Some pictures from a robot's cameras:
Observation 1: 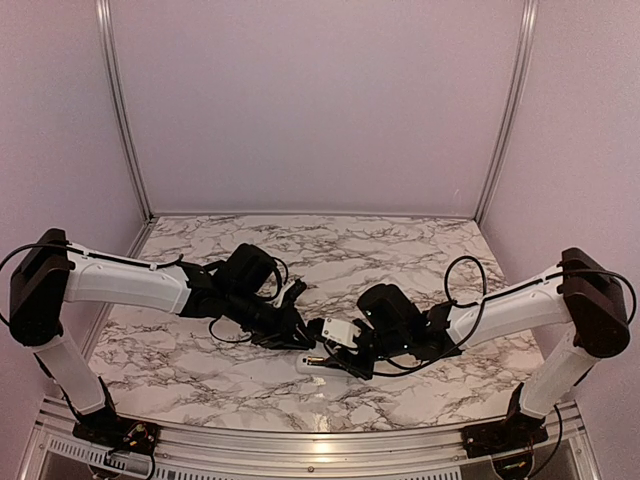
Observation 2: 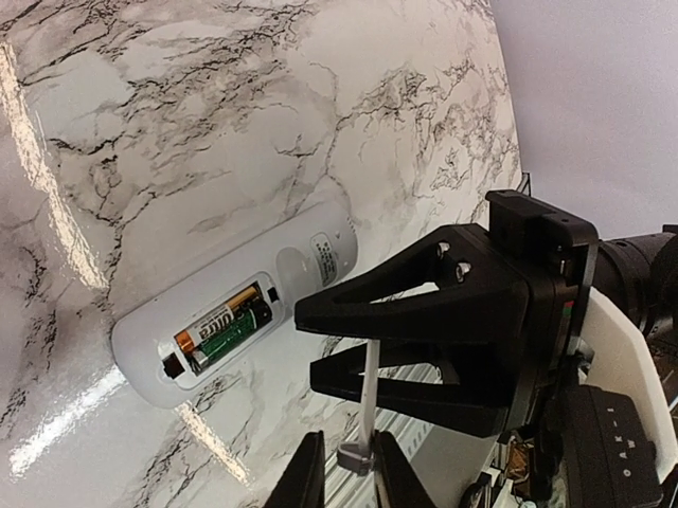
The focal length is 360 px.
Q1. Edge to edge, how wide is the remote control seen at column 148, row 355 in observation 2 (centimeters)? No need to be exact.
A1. 4 centimetres.

